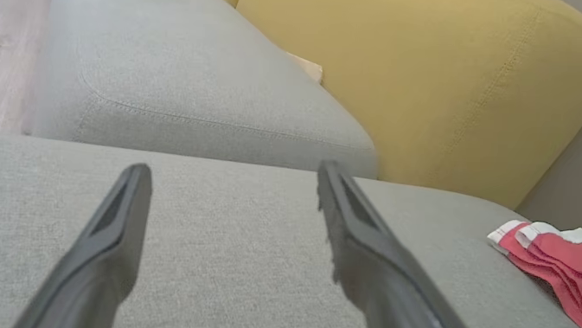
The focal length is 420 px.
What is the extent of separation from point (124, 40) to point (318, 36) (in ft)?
1.904

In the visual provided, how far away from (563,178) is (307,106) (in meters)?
0.543

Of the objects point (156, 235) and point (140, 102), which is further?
point (140, 102)

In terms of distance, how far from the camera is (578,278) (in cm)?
44.2

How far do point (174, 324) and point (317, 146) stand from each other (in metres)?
0.502

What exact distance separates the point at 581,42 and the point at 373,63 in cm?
35.2

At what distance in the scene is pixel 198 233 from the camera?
29.8 centimetres

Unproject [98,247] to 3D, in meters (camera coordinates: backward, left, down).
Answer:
(-0.076, 0.036, 0.016)

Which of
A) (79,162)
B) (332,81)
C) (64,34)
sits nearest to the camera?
(79,162)

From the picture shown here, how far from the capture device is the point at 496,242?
50.1 cm

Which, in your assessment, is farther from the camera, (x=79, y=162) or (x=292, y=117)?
(x=292, y=117)

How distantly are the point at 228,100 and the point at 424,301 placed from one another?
1.922ft

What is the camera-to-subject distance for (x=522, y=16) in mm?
709

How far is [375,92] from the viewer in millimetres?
900

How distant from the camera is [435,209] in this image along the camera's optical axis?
21.41 inches

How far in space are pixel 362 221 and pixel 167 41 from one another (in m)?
0.694

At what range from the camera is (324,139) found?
0.712 metres

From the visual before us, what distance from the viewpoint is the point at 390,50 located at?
88.6cm

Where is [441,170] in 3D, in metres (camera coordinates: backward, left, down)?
(-0.792, -0.263, 0.009)

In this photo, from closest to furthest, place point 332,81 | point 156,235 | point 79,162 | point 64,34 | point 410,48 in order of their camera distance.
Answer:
point 156,235, point 79,162, point 64,34, point 410,48, point 332,81

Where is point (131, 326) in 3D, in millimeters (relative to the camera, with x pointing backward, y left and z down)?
(-213, 82, 84)

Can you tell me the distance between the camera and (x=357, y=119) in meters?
0.930

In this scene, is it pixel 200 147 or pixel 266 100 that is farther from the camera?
pixel 266 100
